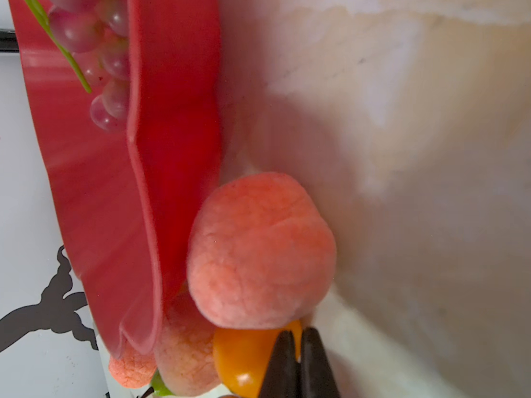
In the photo, does the red fruit bowl located at column 152, row 199 lie right or left of the orange located at column 241, row 349?
[a] left
[b] right

[a]

In this gripper camera view, is the peach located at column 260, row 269 narrow enough to fit between fingers that open to 2 cm?
[a] Yes
[b] No

[b]

quick one: in the image, would the red fruit bowl located at column 152, row 199 go down or up to get to the peach?
[a] up
[b] down

[b]

Is the peach sitting left or right of the red fruit bowl located at column 152, row 199 in the photo?
[a] right
[b] left

[a]

